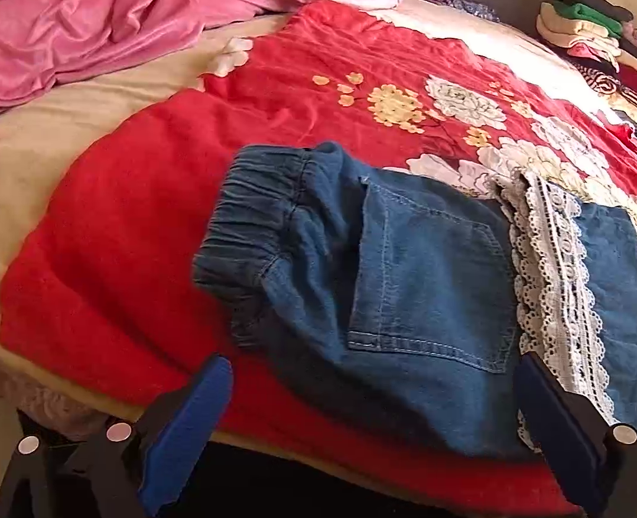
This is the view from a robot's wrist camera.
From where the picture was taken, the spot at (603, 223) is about 25 centimetres away.
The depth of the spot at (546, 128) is 41 centimetres.
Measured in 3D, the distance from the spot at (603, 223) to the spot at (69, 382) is 41 centimetres.
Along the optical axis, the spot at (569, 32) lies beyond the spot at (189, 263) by 104 centimetres.
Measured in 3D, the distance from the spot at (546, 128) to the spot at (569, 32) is 156 centimetres.
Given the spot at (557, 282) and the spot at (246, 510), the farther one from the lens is the spot at (557, 282).
